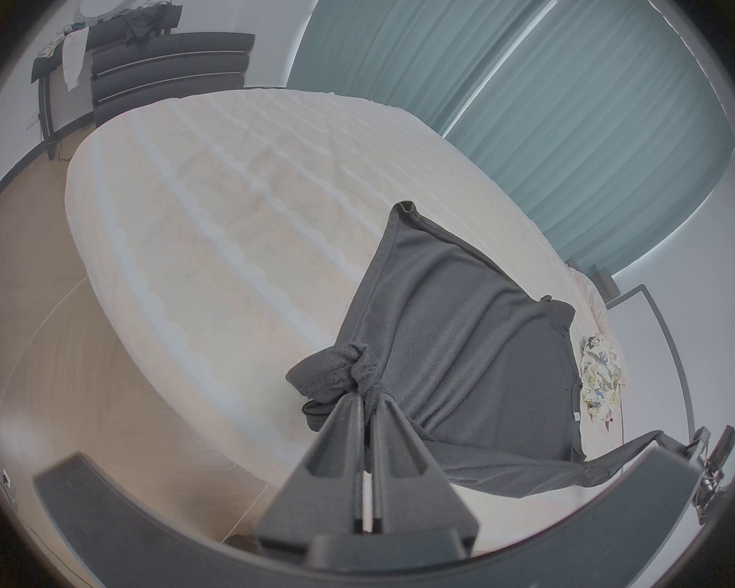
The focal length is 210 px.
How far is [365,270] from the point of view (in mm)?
215

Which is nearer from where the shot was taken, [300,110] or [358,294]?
[358,294]

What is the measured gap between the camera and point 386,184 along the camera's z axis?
1.085 ft

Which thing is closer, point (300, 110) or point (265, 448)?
point (265, 448)

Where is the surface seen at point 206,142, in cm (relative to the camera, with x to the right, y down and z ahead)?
(-21.9, -20.5, 19.6)

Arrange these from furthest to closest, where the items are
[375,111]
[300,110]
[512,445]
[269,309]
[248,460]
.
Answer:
[375,111], [300,110], [512,445], [269,309], [248,460]

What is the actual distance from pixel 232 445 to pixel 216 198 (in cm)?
21.9

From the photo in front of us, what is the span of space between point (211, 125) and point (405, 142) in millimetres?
530

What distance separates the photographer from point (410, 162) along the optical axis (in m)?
0.452

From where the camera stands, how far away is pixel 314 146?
29.7 centimetres

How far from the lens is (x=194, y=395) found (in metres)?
0.104

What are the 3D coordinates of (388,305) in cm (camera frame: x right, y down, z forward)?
(2.0, 1.1, 19.7)

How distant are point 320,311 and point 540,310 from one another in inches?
18.78

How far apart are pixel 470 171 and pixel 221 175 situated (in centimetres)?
97.8

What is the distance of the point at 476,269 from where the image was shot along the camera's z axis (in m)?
0.323

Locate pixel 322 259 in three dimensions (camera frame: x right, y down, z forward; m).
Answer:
(-0.043, -0.033, 0.197)

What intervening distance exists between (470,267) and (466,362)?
0.170m

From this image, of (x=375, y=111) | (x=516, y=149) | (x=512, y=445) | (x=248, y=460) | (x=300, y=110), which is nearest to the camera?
(x=248, y=460)

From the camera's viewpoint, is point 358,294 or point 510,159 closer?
point 358,294

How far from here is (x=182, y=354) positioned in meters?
0.108

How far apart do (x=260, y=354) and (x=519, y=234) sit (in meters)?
0.846

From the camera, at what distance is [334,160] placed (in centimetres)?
29.7

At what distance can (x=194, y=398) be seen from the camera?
0.337ft
